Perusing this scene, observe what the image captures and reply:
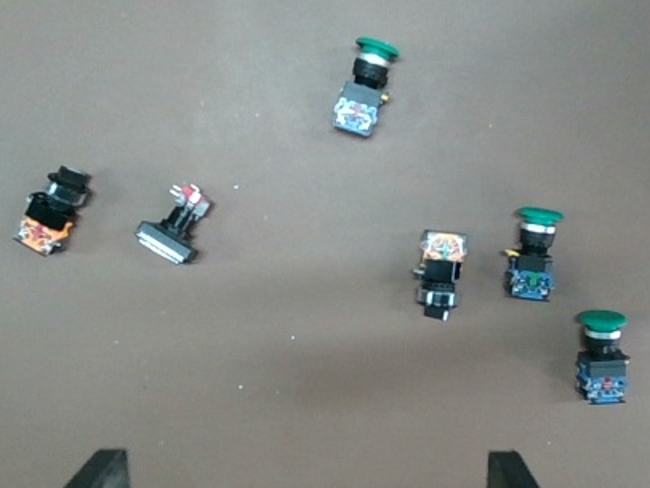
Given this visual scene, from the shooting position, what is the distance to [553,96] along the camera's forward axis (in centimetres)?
53.3

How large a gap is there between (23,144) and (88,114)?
0.218ft

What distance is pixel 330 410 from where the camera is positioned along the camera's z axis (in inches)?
22.52

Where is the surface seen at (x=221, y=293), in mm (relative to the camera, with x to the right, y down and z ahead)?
(-93, 45, 565)

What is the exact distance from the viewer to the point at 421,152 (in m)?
0.543

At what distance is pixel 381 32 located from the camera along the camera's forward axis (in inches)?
21.02

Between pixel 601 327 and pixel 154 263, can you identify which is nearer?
pixel 601 327

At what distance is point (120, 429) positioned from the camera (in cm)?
58.3

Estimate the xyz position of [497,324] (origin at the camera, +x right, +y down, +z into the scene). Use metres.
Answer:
(0.156, 0.072, 0.557)

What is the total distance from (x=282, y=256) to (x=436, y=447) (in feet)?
0.744

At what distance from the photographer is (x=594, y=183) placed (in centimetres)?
54.0

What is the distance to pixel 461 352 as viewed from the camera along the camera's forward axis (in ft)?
1.841

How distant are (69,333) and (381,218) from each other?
1.002 feet

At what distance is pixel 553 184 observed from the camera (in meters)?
0.541

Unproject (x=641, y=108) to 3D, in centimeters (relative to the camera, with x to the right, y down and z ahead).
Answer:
(27.6, -11.9, 53.1)

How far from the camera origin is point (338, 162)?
1.796 feet

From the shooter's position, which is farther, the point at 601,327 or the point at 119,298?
the point at 119,298

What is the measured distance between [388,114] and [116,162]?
245 millimetres

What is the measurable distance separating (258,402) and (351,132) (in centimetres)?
26.1

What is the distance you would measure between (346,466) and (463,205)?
26.4 centimetres

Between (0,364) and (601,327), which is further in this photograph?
(0,364)
